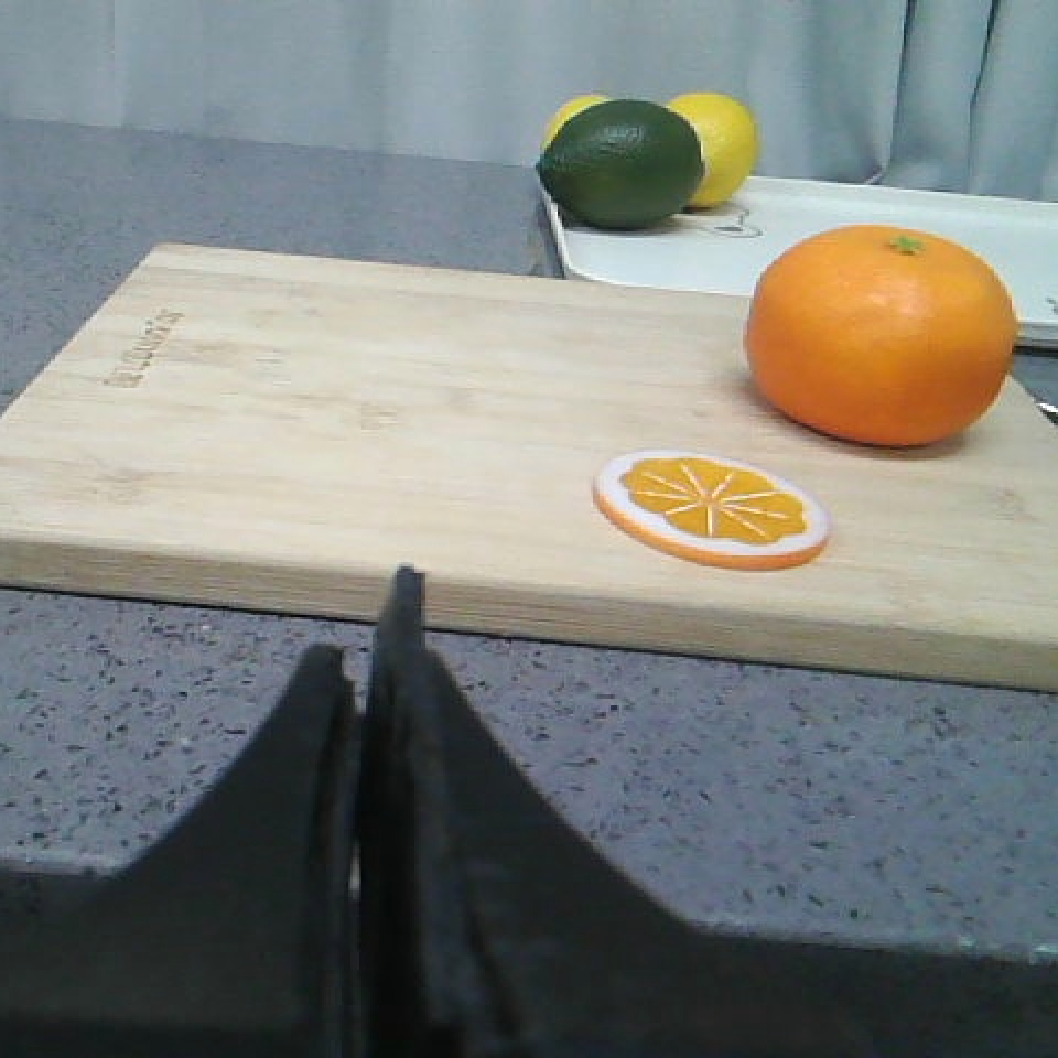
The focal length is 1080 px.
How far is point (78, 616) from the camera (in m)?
0.249
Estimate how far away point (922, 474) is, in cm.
31.5
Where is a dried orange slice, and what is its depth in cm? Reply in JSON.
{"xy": [704, 508], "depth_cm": 27.5}
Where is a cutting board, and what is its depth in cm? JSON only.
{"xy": [263, 430], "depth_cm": 30.5}
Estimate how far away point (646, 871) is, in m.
0.194
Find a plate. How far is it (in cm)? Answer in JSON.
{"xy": [715, 252], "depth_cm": 57.1}
